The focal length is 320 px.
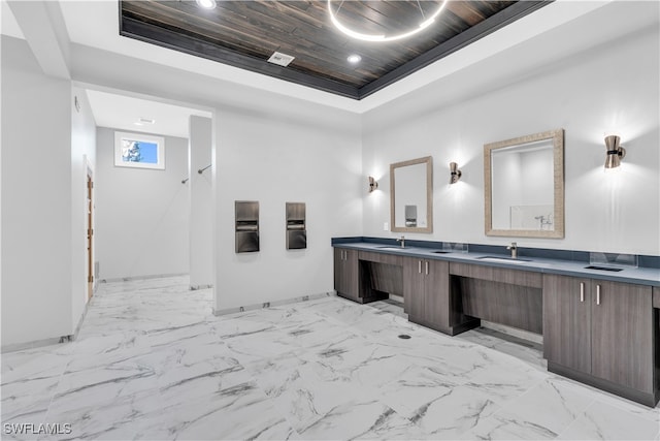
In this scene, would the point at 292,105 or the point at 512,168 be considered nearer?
the point at 512,168

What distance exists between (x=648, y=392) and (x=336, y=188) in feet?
13.9

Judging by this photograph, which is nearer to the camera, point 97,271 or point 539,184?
point 539,184

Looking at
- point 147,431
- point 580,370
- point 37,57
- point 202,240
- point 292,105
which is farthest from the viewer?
point 202,240

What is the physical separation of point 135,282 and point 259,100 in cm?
479

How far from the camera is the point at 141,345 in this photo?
336 centimetres

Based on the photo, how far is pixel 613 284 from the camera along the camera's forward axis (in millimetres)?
2324

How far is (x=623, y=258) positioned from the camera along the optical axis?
270cm

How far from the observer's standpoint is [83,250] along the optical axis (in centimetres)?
436

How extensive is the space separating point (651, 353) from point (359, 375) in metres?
2.02

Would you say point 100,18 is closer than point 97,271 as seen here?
Yes

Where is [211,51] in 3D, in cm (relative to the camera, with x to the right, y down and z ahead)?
(-137, -197, 374)

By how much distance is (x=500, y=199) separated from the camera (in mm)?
3646

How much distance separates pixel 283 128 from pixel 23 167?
3.02m

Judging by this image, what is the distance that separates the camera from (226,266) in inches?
172

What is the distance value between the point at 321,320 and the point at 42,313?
2965 millimetres

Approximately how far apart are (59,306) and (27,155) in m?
1.57

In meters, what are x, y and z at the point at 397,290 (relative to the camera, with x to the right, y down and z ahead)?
(1.00, 1.04, 4.75)

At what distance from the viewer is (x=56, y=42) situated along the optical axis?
2.71m

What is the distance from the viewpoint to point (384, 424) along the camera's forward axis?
6.62ft

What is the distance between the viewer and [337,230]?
5.46 meters

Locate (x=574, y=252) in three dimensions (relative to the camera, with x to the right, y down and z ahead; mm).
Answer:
(2313, 302, 3035)

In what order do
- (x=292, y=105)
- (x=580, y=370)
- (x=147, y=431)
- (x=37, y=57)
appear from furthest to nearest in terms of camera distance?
1. (x=292, y=105)
2. (x=37, y=57)
3. (x=580, y=370)
4. (x=147, y=431)
